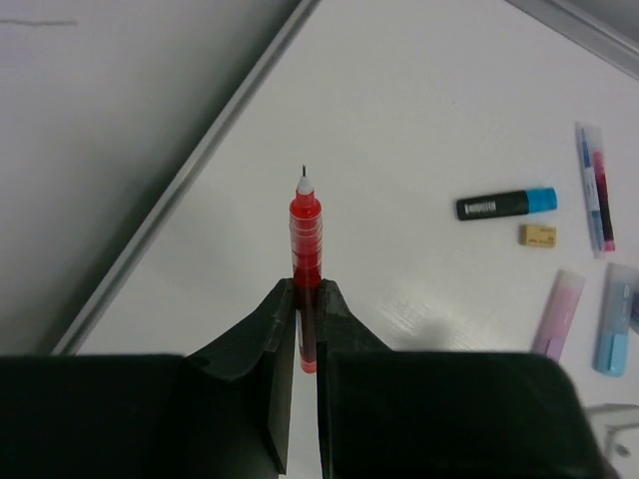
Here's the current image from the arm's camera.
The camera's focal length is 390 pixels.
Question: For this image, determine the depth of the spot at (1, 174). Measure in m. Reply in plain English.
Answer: From where the picture was taken, the spot at (1, 174) is about 0.326 metres away.

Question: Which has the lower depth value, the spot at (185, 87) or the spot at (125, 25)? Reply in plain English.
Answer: Looking at the spot at (185, 87) and the spot at (125, 25), what sits nearer the lens is the spot at (125, 25).

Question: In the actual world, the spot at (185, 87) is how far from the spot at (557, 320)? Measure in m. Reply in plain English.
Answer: The Euclidean distance from the spot at (185, 87) to the spot at (557, 320) measures 0.503 metres.

